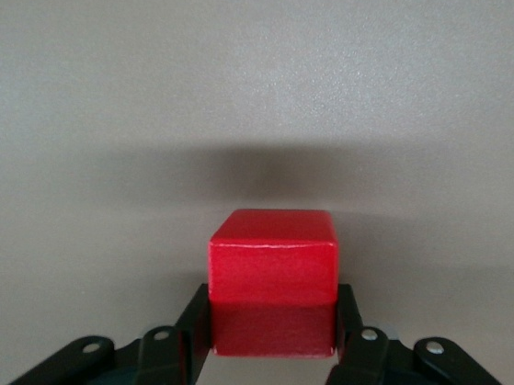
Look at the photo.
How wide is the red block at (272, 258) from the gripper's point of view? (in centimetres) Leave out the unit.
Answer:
5.0
